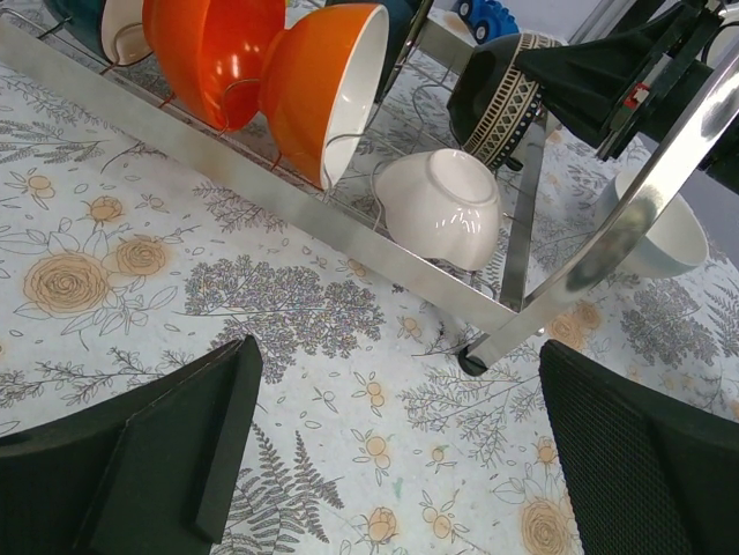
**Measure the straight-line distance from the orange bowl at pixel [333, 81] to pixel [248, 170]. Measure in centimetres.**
6.8

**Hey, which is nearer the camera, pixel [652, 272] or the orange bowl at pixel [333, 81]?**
orange bowl at pixel [333, 81]

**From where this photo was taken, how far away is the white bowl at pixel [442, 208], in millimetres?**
317

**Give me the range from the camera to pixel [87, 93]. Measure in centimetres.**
28.1

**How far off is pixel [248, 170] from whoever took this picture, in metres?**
0.285

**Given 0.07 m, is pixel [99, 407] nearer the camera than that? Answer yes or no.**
No

